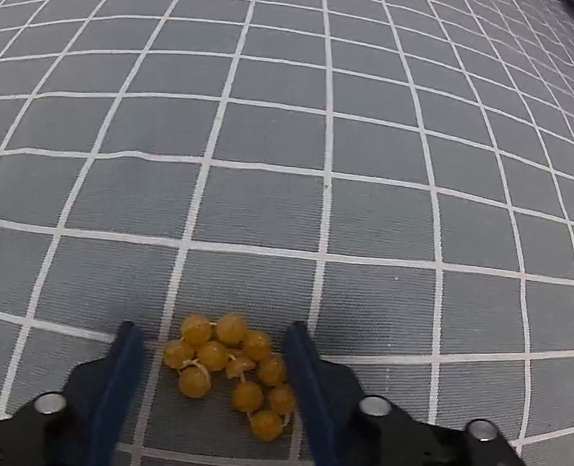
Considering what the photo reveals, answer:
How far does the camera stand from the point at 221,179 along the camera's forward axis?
14.7cm

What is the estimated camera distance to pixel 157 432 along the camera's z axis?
0.333 feet

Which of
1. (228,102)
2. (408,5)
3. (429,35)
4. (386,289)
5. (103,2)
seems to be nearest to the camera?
(386,289)

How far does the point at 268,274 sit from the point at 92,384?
73mm

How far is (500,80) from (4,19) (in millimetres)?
364

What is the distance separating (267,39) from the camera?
0.657ft

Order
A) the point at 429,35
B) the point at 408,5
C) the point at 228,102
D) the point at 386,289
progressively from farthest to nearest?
1. the point at 408,5
2. the point at 429,35
3. the point at 228,102
4. the point at 386,289

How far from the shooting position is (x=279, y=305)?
0.13 m

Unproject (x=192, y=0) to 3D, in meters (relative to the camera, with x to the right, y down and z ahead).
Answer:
(-0.055, -0.154, 0.211)

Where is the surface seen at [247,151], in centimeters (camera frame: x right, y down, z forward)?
(-1.6, -3.4, 15.6)

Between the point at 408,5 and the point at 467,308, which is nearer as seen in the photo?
the point at 467,308

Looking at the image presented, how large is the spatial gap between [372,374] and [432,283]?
0.04 meters

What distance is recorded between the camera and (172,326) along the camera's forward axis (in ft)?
0.39

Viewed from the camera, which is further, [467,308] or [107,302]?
[467,308]

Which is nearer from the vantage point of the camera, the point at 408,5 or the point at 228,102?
the point at 228,102

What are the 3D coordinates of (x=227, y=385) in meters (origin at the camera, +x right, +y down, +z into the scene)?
(-0.018, 0.048, 0.113)

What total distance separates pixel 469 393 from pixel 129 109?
0.622 ft

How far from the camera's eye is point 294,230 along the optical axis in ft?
0.47

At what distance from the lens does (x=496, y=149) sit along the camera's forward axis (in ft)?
0.63

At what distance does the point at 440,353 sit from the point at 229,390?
0.08 m

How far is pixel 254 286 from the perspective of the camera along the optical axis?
0.13 metres

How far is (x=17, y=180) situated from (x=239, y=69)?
121 mm

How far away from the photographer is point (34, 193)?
0.13m
